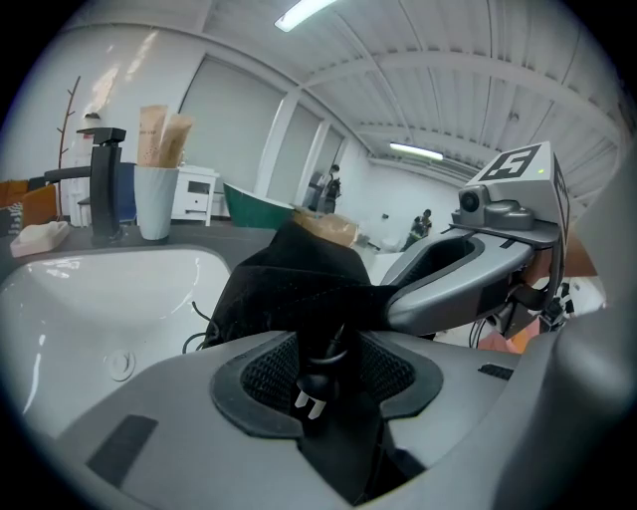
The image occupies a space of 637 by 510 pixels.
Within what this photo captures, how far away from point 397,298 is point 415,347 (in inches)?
1.15

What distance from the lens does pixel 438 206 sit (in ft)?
11.042

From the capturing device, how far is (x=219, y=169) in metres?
2.040

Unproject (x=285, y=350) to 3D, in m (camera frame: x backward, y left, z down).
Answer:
(-0.086, 0.025, 0.063)

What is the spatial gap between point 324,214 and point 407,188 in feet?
8.930

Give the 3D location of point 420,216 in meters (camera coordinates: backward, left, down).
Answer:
(-3.668, -2.636, -1.014)

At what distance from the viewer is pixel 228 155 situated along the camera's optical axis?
2025 millimetres

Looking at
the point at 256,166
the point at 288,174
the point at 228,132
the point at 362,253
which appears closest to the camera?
the point at 228,132

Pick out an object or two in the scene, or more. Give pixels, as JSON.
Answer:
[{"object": "faucet", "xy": [105, 180]}, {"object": "cloth bag", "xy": [290, 290]}, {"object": "cup", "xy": [155, 200]}, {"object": "basin", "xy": [81, 300]}]

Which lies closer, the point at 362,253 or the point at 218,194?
the point at 218,194

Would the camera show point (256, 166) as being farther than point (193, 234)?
Yes

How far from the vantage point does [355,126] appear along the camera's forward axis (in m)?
3.120

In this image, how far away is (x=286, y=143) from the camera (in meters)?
2.607

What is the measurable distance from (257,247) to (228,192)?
7.296 ft

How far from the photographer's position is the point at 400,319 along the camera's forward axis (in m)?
0.074

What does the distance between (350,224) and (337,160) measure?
2.167 m

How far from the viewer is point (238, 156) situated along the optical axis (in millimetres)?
2148

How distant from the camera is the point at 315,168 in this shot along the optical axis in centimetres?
342.8
